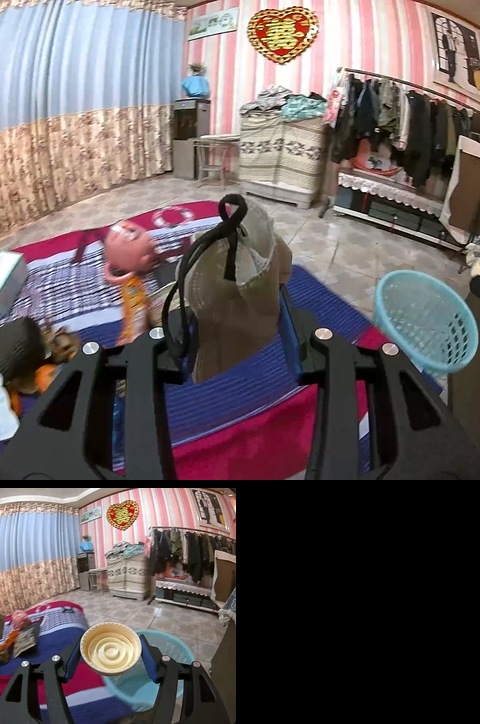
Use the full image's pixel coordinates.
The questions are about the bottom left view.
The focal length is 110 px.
(1) Find the distance between the blue basket @ (170, 651) and the camera. [metres] Format: JSON
Solution: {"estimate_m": 0.33}
(2) I'd like the distance from the camera to the point at (88, 525). [metres] Format: JSON
Solution: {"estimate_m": 2.46}
(3) What's the distance from my viewpoint to the point at (156, 685), in metres? Format: JSON
Solution: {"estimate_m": 0.36}
